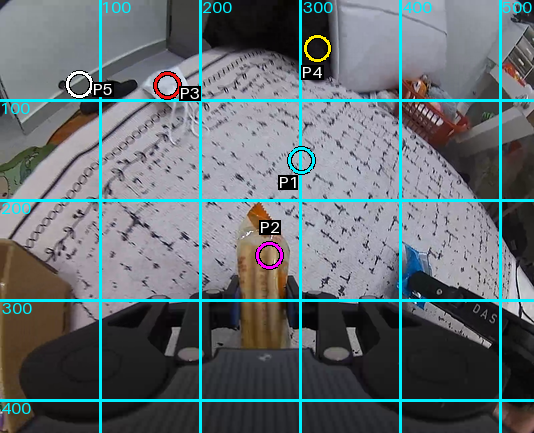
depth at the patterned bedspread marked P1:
27.8 centimetres.
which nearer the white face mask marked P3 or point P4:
The white face mask marked P3.
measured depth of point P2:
12.5 centimetres.
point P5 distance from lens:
81.3 centimetres.
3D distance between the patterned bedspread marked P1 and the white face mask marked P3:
19.0 centimetres.
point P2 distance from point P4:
35.5 centimetres.
